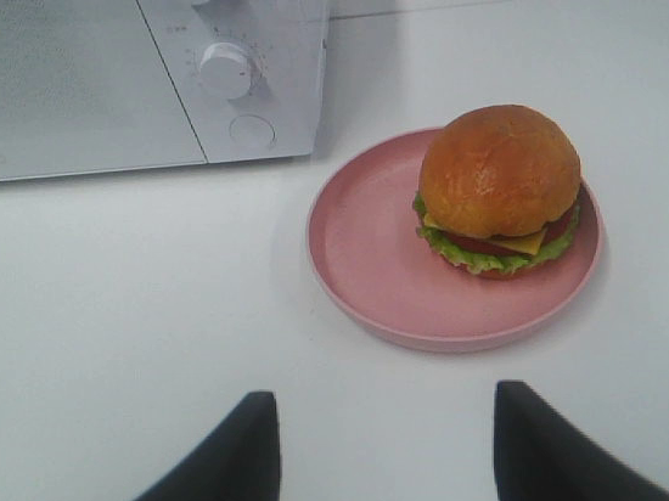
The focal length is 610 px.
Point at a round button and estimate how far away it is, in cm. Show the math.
Position in the image: (252, 133)
Edges: (230, 132), (274, 132)
Apparent size = 274 - 230 = 44 px
Real size ~ 3.5 cm
Depth = focal length * real size / apparent size = 610 * 3.5 / 44 = 48.5 cm
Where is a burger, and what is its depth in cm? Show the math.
Position in the image: (495, 203)
Edges: (481, 275), (519, 106)
Apparent size = sqrt((519 - 481)**2 + (275 - 106)**2) = 173 px
Real size ~ 11.1 cm
Depth = focal length * real size / apparent size = 610 * 11.1 / 173 = 39.1 cm
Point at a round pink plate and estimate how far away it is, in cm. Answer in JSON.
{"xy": [377, 270], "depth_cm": 44.2}
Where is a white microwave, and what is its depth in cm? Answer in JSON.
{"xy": [103, 85], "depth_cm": 45.9}
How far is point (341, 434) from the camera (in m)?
0.375
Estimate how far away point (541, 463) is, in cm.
9.2
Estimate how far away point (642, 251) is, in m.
0.438
